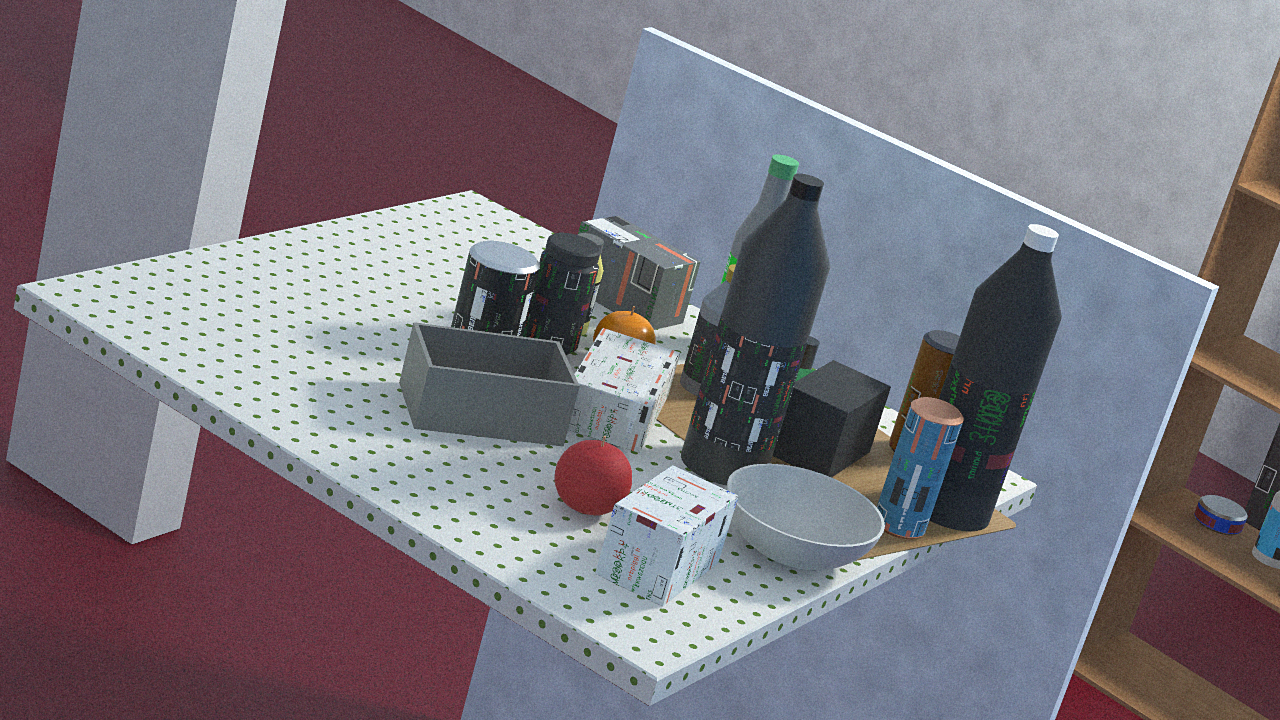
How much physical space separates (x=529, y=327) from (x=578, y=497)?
37.6cm

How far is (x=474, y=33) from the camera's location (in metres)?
6.64

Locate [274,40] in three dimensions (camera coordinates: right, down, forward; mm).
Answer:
(-534, -467, 3527)

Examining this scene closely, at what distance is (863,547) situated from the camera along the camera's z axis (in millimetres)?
2213

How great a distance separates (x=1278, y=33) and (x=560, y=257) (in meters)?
2.94

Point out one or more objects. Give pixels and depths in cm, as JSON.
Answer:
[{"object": "box", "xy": [831, 419], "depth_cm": 241.4}]

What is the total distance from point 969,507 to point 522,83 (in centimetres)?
417.4

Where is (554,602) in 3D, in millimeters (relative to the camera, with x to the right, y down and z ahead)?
(-74, 209, 2076)

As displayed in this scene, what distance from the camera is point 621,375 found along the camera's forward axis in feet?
7.92

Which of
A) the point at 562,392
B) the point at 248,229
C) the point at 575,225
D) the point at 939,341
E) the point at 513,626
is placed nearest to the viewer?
the point at 562,392

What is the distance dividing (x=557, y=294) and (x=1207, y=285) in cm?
76.4

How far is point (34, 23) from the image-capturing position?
5879 millimetres

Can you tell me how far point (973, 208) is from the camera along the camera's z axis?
2886 millimetres

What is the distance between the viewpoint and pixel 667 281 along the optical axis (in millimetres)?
2659

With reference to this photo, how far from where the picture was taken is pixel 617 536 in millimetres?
2119

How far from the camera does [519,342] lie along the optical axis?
2.40 meters

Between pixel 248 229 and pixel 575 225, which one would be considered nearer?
pixel 248 229

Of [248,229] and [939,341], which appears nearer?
[939,341]
